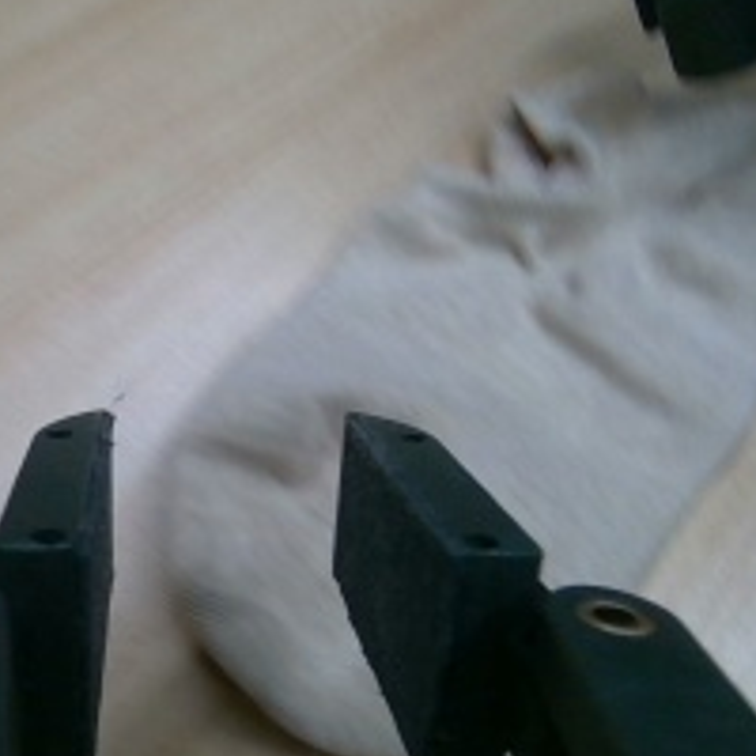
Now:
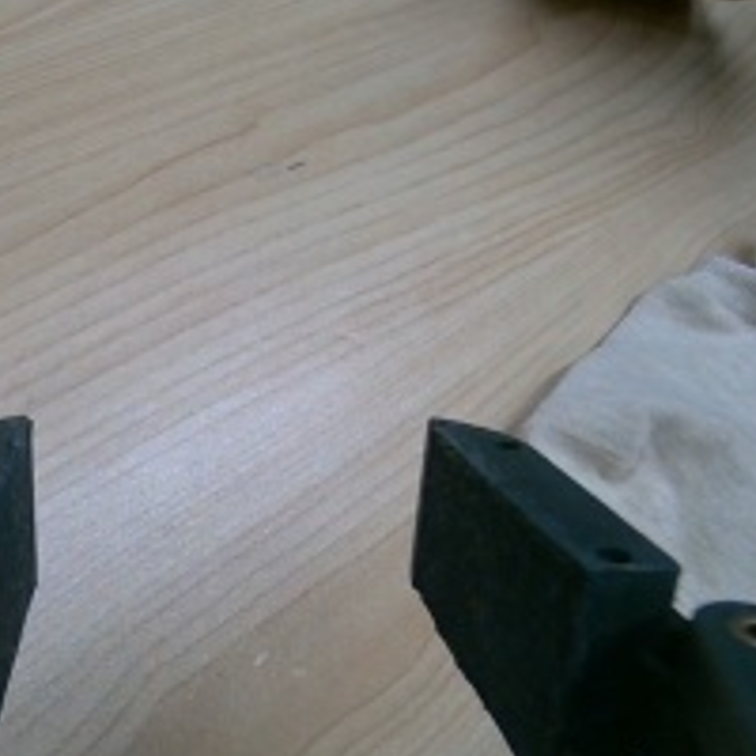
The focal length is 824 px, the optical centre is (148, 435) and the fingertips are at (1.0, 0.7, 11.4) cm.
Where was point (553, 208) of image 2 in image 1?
[251, 131]
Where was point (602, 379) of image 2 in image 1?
[285, 359]
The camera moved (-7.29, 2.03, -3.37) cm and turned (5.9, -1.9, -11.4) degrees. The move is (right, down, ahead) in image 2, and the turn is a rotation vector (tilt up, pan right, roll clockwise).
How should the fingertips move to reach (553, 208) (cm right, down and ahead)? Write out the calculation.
Match in image 1: (251, 131)
Lens distortion: small
Corrected for the turn = (251, 131) rotated by (-5.9, 1.9, 11.4) degrees = (324, 250)
Shift in x = 324 - 553 = -229 px
Pixels from centre = 324 - 148 = 176 px
Depth = (focal length * move right - pixels from centre * move ahead) / shift = (824 * (-7.29) - 176 * (-3.37)) / (-229) = (-6006.96 - (-593.12)) / (-229) = -5413.84 / (-229) = 23.6 cm
Right of the camera ≈ 11.8 cm
Down from the camera ≈ -6.6 cm
From the fingertips = (right, down, depth) - fingertips = (11.8, -6.6, 23.6) - (1.0, 0.7, 11.4) = (10.8, -7.3, 12.2) cm
If I closed now, would that point be between the fingertips? no
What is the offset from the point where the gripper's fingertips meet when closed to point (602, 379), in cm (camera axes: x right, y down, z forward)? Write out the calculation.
Match in image 1: (285, 359)
Lens distortion: small
Corrected for the turn = (285, 359) rotated by (-5.9, 1.9, 11.4) degrees = (317, 475)
Shift in x = 317 - 602 = -285 px
Pixels from centre = 317 - 148 = 169 px
Depth = (focal length * move right - pixels from centre * move ahead) / shift = (824 * (-7.29) - 169 * (-3.37)) / (-285) = (-6006.96 - (-569.53)) / (-285) = -5437.43 / (-285) = 19.1 cm
Right of the camera = (x - centre x) * depth / focal length = (602 - 148) * 19.1 / 824 = 10.5 cm
Down from the camera = (y - centre y) * depth / focal length = (379 - 435) * 19.1 / 824 = -1.3 cm
From the fingertips = (right, down, depth) - fingertips = (10.5, -1.3, 19.1) - (1.0, 0.7, 11.4) = (9.5, -2.0, 7.7) cm
If I closed now, would that point be between the fingertips? no
